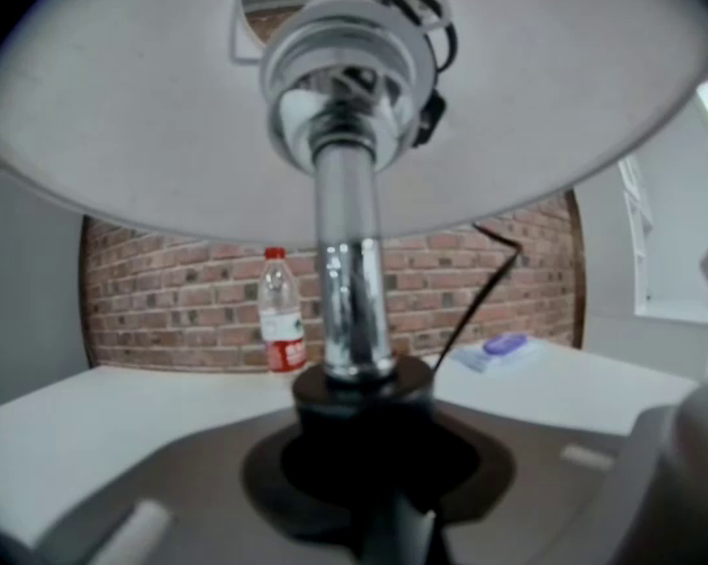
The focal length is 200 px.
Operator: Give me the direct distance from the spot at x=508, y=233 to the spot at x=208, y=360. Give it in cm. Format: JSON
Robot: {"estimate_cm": 103.5}
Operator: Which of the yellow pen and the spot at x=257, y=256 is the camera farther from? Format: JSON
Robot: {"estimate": null}
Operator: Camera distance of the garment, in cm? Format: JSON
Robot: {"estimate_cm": null}
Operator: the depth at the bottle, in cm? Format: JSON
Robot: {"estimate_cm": 28.3}
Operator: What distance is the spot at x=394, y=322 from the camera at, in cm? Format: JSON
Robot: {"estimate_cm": 52.2}
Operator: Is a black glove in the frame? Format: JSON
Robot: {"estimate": false}
